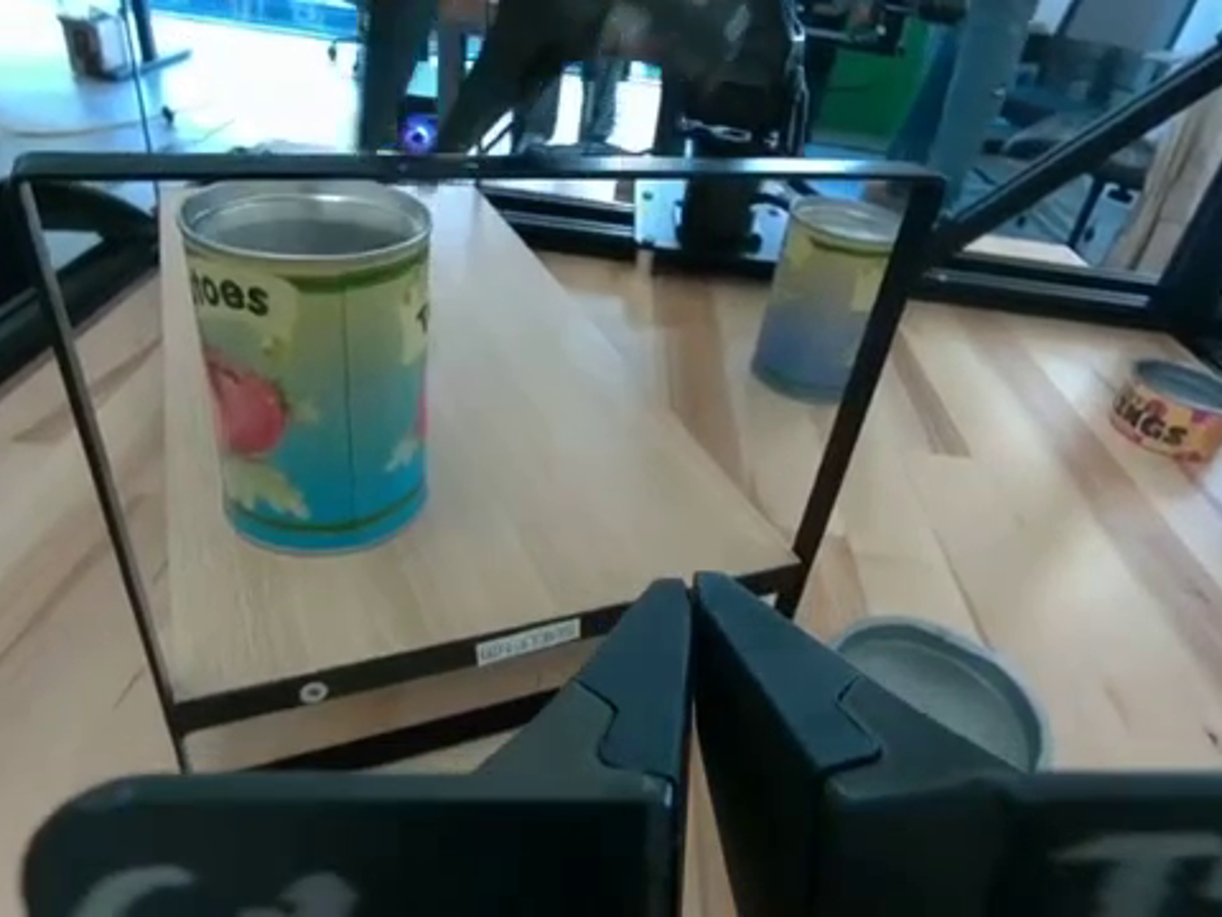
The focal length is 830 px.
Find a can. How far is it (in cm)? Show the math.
Position in the image: (309, 250)
Opposite edges: (204, 366), (423, 366)
Span in pixels = 423 - 204 = 219 px
True span: about 5.9 cm
Depth = focal length * true span / span in pixels = 830 * 5.9 / 219 = 22.4 cm
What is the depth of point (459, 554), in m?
0.268
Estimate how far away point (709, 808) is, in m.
0.258
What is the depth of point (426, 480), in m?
0.285
